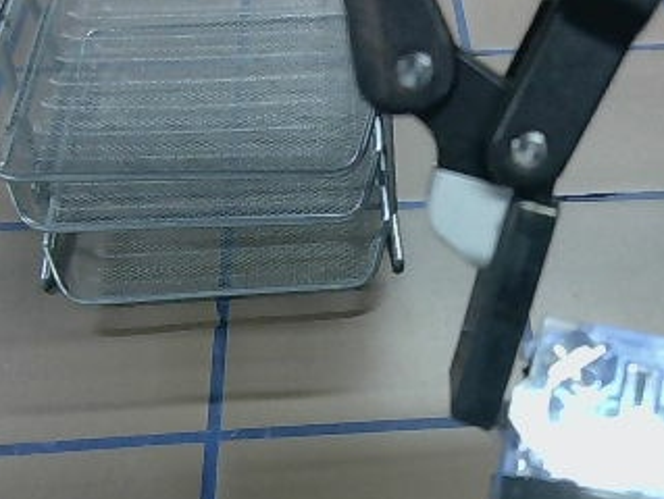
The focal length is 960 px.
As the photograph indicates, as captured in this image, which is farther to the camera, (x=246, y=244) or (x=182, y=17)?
(x=182, y=17)

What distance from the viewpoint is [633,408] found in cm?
16.3

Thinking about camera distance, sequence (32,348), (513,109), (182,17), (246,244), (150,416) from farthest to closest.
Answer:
(182,17)
(246,244)
(32,348)
(150,416)
(513,109)

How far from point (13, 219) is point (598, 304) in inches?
19.00

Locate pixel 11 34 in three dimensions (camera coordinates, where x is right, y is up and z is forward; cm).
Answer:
(-23.9, 16.1, 77.4)

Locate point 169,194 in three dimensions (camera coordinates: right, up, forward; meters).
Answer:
(-0.119, 0.040, 0.736)

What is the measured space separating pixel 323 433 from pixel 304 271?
0.152 metres

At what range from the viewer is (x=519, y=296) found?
0.162 metres

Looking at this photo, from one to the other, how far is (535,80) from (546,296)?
605 mm

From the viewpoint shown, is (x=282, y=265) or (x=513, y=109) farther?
(x=282, y=265)

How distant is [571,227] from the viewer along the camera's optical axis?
78.5 cm

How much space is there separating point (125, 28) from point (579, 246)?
1.390 feet

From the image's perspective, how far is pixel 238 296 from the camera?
0.756 meters

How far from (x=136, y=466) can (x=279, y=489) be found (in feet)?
0.323

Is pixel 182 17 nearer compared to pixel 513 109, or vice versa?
pixel 513 109

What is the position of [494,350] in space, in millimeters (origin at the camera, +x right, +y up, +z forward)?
(28, -18, 167)

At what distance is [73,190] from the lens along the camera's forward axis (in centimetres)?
74.6

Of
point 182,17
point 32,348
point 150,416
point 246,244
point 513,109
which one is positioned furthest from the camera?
point 182,17

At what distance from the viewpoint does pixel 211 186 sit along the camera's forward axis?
730mm

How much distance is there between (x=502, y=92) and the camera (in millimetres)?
151

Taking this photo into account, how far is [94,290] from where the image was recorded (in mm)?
769

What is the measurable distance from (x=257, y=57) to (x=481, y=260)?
2.235 feet

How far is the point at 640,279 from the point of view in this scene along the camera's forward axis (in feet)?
2.423
